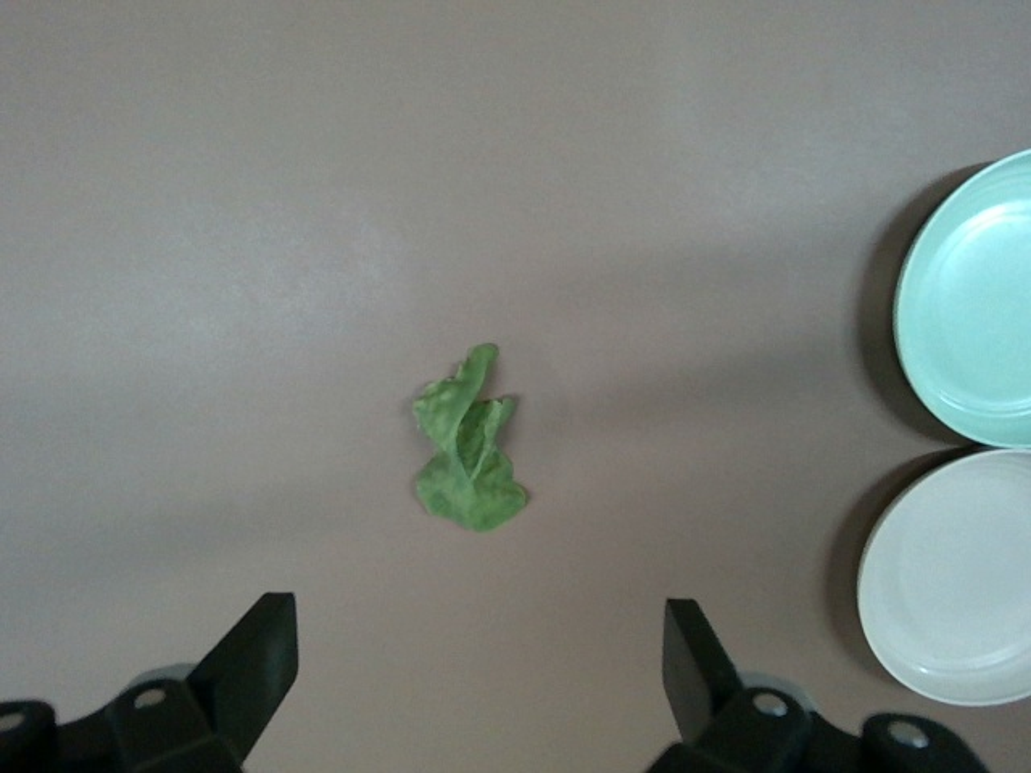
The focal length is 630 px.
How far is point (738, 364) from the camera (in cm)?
43.3
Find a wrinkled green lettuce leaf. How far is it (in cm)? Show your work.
Location: (467, 487)
Edge pixels: (456, 373), (475, 530)
Size in the image = √((475 - 456)² + (530 - 373)²) = 158 px
Actual size ≈ 10.7 cm
Depth = focal length × actual size / size in the image = 630 × 10.7 / 158 = 42.7 cm
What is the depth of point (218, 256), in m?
0.407
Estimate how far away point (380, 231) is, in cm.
40.9
